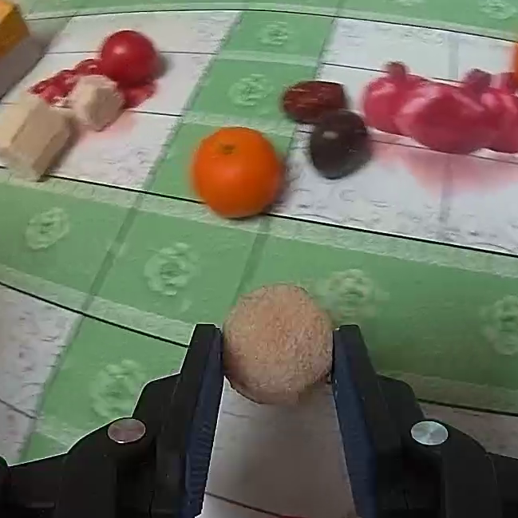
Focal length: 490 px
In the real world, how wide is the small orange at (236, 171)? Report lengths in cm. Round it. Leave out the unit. 4
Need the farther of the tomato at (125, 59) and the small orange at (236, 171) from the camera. tomato
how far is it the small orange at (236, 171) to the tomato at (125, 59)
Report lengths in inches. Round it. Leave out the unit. 4
